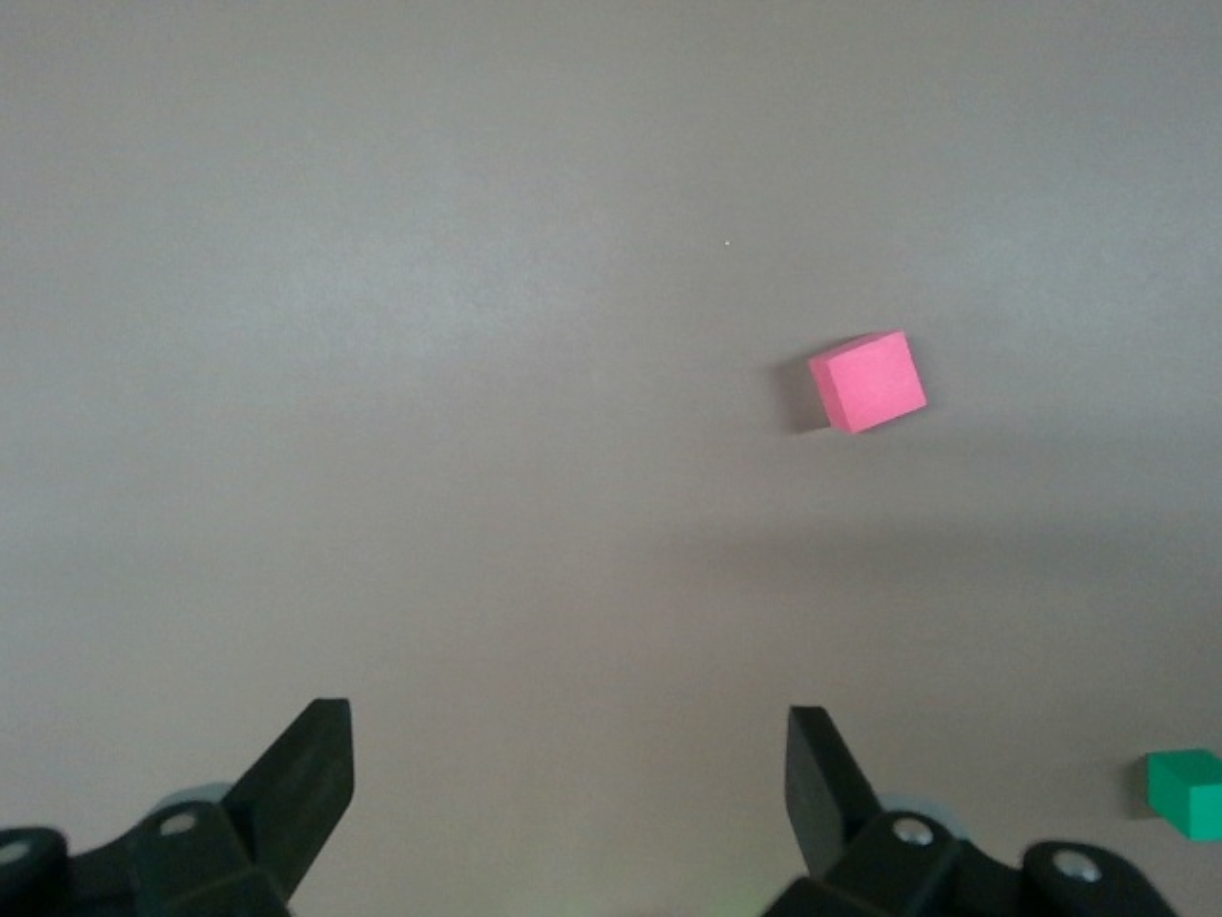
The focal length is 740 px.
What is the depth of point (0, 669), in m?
0.666
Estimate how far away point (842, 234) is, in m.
0.585
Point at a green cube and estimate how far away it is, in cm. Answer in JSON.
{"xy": [1180, 778], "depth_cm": 61.1}
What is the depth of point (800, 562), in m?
0.626
